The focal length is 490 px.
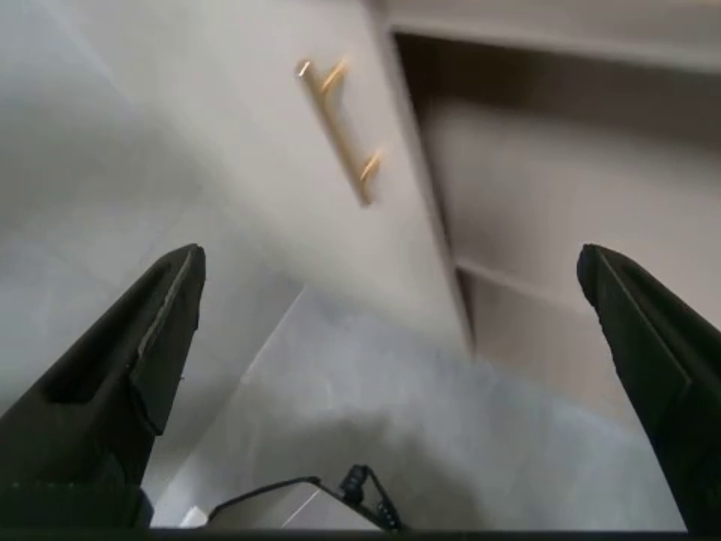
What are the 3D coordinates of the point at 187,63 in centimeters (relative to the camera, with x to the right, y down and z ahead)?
(-15.0, -17.9, 42.9)

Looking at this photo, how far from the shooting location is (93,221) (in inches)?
25.55

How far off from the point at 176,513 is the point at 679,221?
3.153 feet

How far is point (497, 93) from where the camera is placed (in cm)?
63.4

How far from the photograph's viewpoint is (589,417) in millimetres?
794

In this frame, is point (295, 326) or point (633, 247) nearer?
point (633, 247)

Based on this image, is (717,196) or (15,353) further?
(15,353)

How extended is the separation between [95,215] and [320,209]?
0.307m

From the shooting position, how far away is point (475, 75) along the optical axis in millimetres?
648

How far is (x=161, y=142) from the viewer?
0.678m

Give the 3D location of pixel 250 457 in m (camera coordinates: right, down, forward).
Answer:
(-0.209, 0.354, 0.943)

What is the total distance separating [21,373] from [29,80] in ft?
1.229

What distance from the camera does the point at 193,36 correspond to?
378mm

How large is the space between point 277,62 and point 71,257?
454mm

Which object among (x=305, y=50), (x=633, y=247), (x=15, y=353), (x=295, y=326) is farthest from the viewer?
(x=295, y=326)

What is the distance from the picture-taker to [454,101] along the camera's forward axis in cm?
64.6

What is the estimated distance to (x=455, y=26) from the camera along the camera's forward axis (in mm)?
253

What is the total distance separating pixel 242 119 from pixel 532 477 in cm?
67.4

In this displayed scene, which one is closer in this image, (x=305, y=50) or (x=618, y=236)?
(x=305, y=50)

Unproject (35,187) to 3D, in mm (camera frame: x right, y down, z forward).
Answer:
(-379, -97, 577)

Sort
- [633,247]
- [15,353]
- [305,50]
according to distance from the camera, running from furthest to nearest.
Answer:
[15,353] → [633,247] → [305,50]

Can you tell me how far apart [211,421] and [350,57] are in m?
0.872

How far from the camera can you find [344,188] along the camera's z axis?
48.9 centimetres
